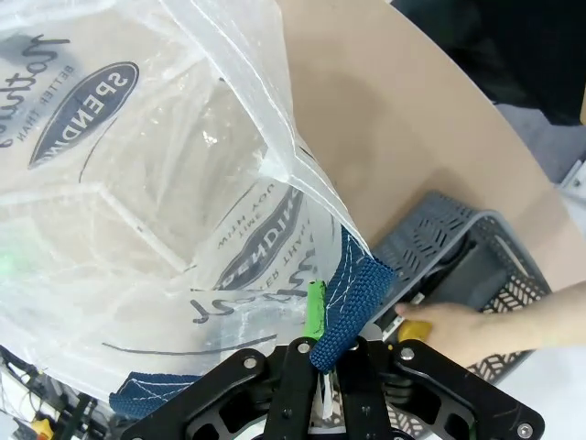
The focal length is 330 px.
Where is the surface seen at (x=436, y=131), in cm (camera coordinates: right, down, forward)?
(17.2, -11.3, 34.8)

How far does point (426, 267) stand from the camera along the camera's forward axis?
0.28 m

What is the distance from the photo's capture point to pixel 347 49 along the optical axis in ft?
1.08

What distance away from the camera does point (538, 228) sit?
1.222 feet

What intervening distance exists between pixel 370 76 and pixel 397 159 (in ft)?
0.33

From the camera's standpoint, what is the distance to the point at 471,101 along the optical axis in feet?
1.09

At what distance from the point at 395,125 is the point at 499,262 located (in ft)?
0.78

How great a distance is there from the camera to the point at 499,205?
36.9cm

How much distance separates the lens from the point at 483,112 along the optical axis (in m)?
0.34

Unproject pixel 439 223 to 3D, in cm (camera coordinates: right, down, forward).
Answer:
(15.1, -0.6, 30.7)

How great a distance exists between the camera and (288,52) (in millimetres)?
335

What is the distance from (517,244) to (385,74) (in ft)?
0.75

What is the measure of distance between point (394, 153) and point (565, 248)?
12.53 inches

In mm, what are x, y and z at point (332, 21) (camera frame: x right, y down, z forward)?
(51, -229, 318)

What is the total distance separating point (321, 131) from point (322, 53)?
8.9 cm

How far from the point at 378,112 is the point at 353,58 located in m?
0.07

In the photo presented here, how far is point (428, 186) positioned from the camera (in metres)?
0.37

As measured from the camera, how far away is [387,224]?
38.7 centimetres
